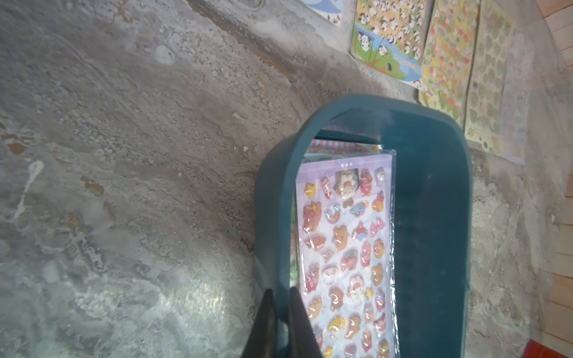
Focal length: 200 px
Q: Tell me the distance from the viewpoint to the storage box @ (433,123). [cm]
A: 12.3 cm.
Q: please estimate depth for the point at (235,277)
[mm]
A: 143 mm.
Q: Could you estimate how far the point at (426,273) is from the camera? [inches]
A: 6.2 in.
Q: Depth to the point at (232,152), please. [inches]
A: 5.5 in.
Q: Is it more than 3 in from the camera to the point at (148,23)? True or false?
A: True.
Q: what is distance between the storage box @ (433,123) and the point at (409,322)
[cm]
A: 14.8 cm.
